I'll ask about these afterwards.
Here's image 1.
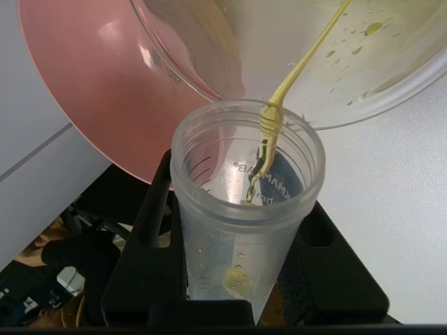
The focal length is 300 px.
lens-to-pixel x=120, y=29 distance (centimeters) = 21.1
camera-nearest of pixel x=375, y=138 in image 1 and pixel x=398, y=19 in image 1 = pixel x=398, y=19 in image 1
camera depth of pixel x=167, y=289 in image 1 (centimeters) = 6.7
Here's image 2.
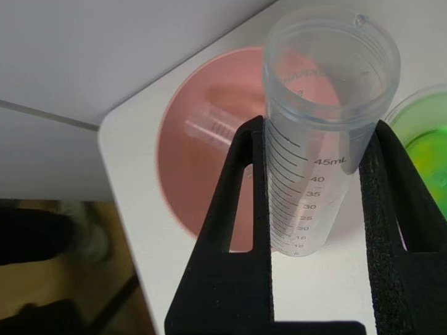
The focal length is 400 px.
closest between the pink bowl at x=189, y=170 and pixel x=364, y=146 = pixel x=364, y=146
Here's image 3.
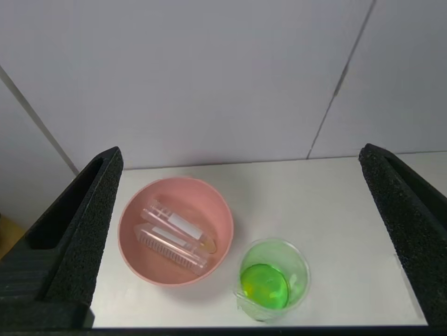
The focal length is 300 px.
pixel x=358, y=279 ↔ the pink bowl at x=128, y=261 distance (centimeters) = 32.4
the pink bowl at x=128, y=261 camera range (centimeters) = 37.0
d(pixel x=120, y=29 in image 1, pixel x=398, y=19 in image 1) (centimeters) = 17.3
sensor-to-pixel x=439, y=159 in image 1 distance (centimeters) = 18.9
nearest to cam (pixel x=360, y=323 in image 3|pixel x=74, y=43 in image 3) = pixel x=74, y=43 in image 3
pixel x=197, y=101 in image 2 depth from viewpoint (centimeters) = 32.3
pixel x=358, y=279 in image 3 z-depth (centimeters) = 43.6
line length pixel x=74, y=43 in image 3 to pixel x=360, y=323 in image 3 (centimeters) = 48.6
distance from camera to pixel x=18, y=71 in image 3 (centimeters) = 32.3
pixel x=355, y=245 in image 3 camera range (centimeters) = 46.2
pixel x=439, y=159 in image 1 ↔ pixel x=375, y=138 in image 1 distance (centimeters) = 3.6
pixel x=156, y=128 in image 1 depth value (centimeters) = 24.2
